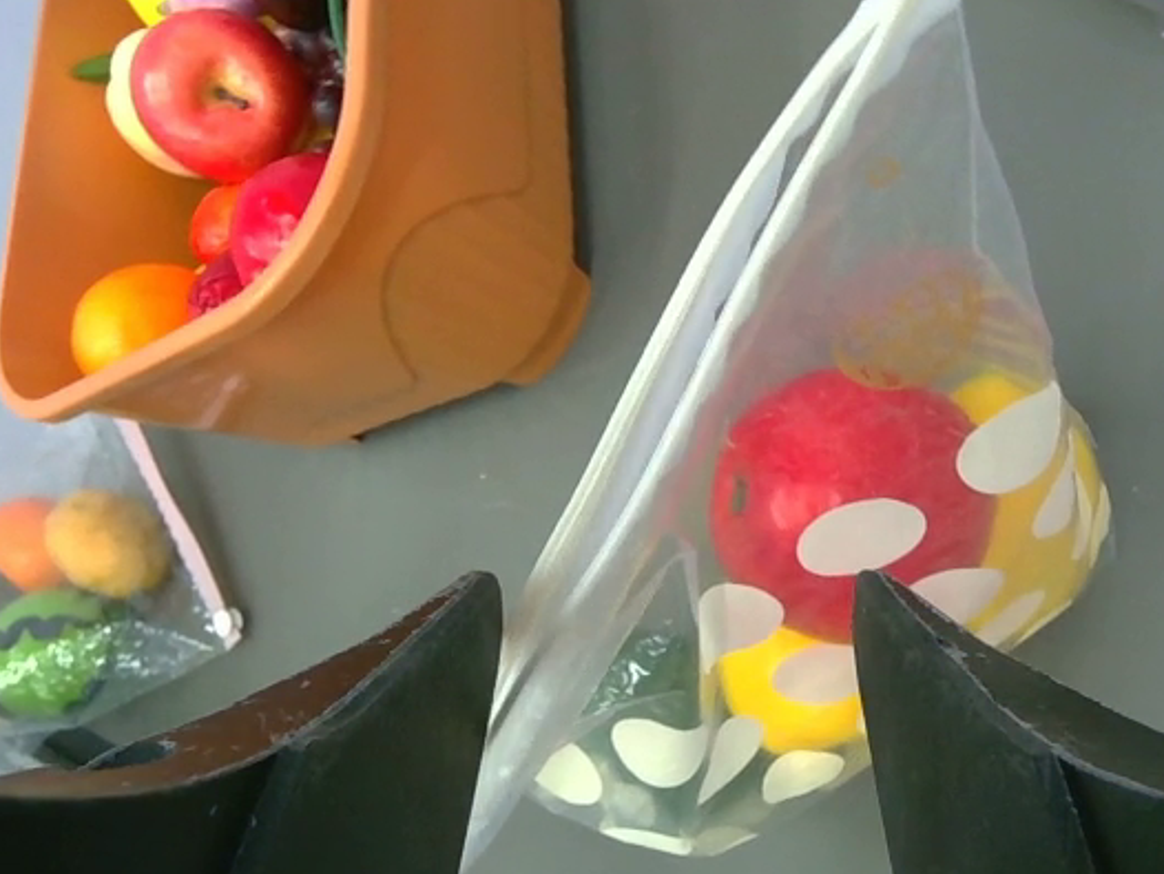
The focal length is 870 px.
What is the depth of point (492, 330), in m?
0.405
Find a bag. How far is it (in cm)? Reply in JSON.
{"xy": [842, 406], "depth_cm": 18.6}
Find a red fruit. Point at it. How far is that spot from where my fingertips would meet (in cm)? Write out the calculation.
Where the fingertips would meet: pixel (675, 587), depth ≈ 14.9 cm
Red fruit: pixel (271, 202), depth ≈ 33.3 cm
Forward = object depth − fingertip depth = 33.3 − 14.9 = 18.4 cm
Right of the fingertips ≈ -16.1 cm
Down from the fingertips ≈ -12.4 cm
Distance = √(forward² + right² + down²) = √(18.4² + (-16.1)² + (-12.4)²) = 27.4 cm
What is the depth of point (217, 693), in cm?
54.8
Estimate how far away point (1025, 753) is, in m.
0.076
